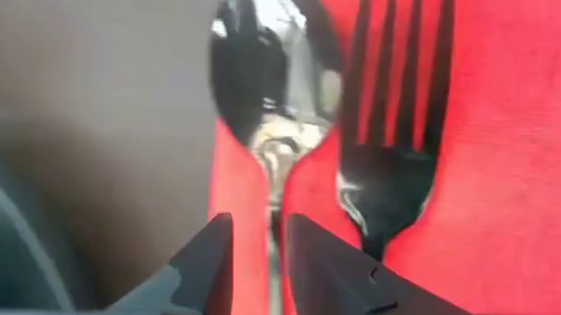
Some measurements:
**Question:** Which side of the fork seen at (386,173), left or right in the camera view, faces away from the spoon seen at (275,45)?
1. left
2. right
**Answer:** 2

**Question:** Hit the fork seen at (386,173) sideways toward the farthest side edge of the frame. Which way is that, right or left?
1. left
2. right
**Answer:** 1

